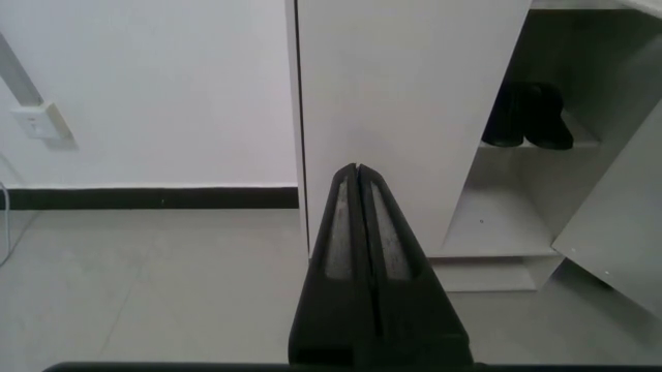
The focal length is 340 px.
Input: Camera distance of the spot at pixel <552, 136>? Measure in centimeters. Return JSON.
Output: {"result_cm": 55.1}
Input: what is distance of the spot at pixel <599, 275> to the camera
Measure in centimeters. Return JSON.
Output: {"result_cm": 60.3}
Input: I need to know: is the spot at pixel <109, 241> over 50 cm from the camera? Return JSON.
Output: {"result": true}
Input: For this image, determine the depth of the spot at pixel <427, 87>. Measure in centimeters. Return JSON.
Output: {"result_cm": 41.4}
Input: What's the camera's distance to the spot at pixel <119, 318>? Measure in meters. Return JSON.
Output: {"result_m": 0.706}
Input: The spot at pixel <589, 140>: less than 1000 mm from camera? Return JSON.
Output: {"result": true}
